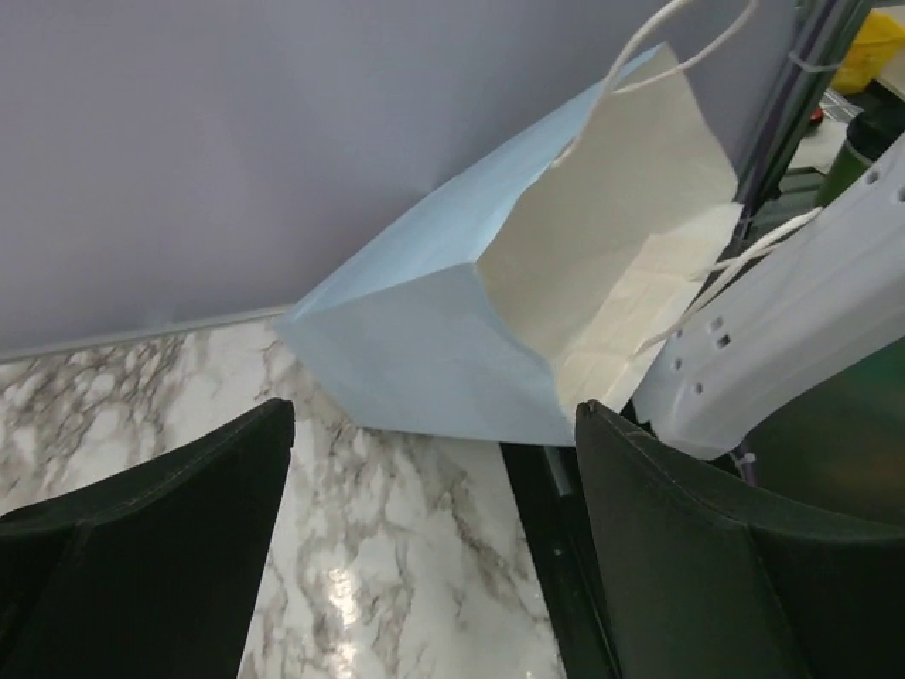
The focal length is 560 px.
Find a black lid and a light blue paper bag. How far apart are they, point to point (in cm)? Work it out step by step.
Black lid: pixel (874, 130), depth ~ 54.7 cm
Light blue paper bag: pixel (552, 304), depth ~ 37.2 cm
Difference in the image plane ~ 39.9 cm
Depth difference = 54.7 - 37.2 = 17.5 cm
Total distance = sqrt(difference in the image plane**2 + depth difference**2) = sqrt(39.9**2 + 17.5**2) = 43.6 cm
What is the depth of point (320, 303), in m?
0.366
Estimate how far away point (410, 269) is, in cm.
27.4
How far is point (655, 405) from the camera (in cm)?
29.8
